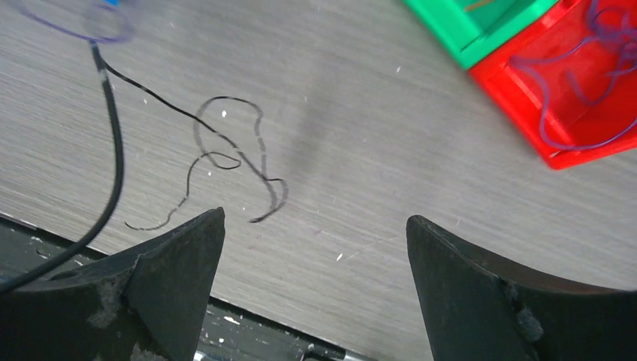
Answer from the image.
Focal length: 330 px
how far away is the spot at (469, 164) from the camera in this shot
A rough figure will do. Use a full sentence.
The z-distance from the camera to the spot at (469, 164) is 0.32 meters.

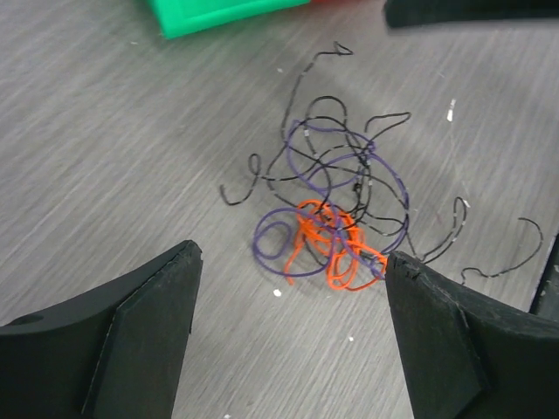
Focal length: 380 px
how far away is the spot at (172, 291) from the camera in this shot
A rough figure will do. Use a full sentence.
The z-distance from the camera to the spot at (172, 291) is 0.12 meters.

